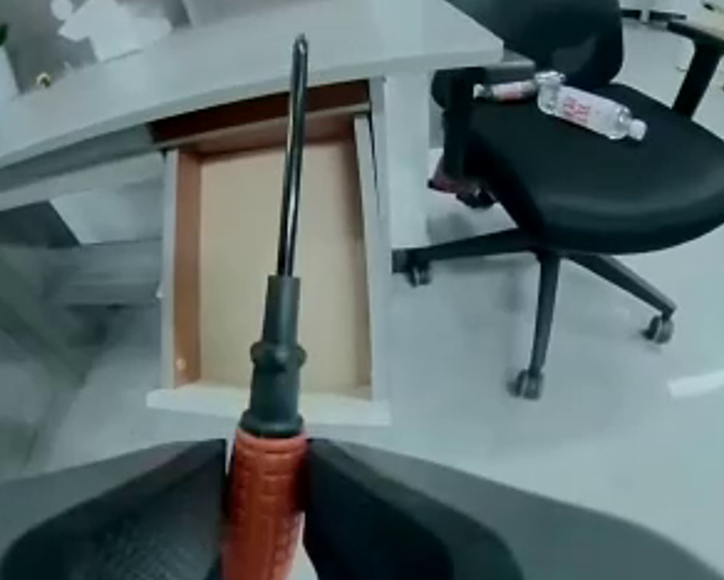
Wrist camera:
> Camera-to-point [348, 40] range, in millimetres? Roughly is fine.
267 mm
> Camera-to-point [58, 420] range, in millimetres? Roughly is fine.
779 mm
> Okay, how far behind point [308, 467] does point [58, 323] sit, in millimetres? Roughly is fine.
658 mm
> What distance is point [497, 320] from the camera at, in millimetres? Roughly is fine.
917 mm
> What distance is point [316, 273] from the camera at, in millimetres? Roughly is fine.
365 mm
> Tell me the distance from the viewpoint to point [512, 430]. Measure in millimetres. Roughly is fine.
753 mm
> Between point [316, 273] and point [308, 467], what's the distance, in millimetres? Roughly is fine.
271 mm
